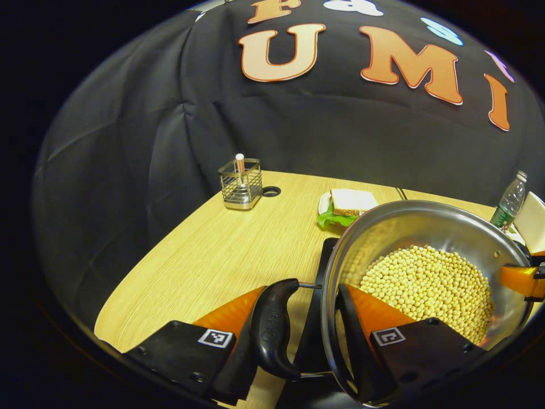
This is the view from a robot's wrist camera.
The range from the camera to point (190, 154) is 648 millimeters.
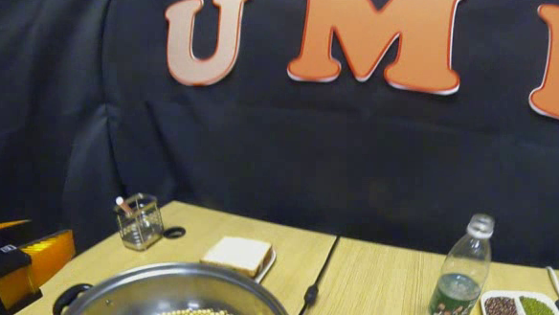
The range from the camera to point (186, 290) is 298 millimeters.
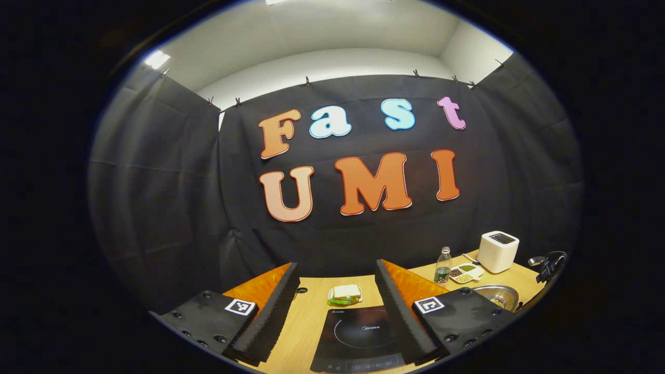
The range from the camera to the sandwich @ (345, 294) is 525 millimeters.
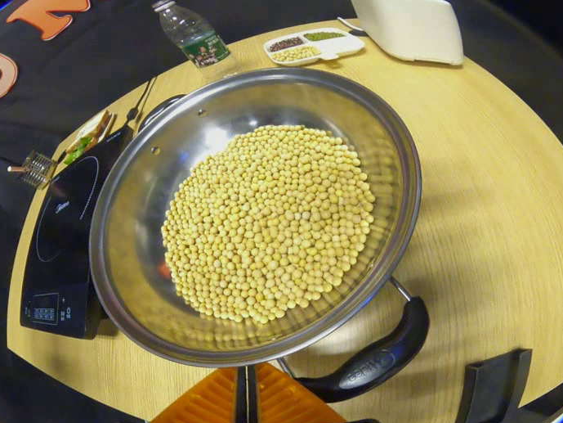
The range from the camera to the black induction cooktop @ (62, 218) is 276 millimeters.
